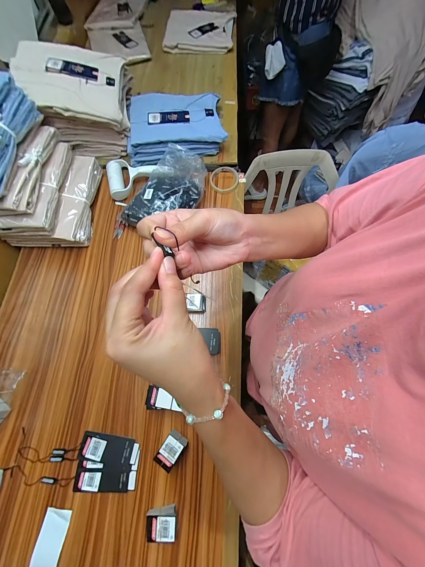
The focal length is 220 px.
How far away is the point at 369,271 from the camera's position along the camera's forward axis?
8.32 inches

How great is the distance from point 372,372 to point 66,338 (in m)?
0.594

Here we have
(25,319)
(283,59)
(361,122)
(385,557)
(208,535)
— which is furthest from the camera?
(361,122)

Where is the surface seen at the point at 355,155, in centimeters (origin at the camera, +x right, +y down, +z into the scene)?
(52.3, -46.7, 80.4)

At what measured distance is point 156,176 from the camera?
2.087 feet

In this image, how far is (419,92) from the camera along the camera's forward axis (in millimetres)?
1528

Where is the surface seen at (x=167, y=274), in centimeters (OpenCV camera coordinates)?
(-3.5, -0.7, 16.9)

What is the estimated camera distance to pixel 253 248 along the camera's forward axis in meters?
0.241

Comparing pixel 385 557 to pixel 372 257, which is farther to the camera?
pixel 372 257

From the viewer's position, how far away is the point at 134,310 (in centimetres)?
15.3

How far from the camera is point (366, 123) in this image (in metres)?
1.329

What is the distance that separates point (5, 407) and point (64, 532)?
26.8 centimetres

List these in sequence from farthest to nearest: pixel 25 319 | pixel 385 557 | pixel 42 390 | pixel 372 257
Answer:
pixel 25 319 → pixel 42 390 → pixel 372 257 → pixel 385 557

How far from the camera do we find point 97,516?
42.0cm

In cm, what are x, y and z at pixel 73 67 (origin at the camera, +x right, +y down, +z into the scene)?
(-36.3, -56.4, 57.5)

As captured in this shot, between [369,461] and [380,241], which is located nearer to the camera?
[369,461]

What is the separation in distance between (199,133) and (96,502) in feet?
2.930

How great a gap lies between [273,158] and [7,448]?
1108 mm

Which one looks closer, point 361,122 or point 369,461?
point 369,461

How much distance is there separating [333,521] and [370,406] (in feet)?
0.350

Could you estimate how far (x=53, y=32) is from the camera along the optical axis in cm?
82.3

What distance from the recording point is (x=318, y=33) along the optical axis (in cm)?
92.9

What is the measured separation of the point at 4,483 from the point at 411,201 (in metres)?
0.804
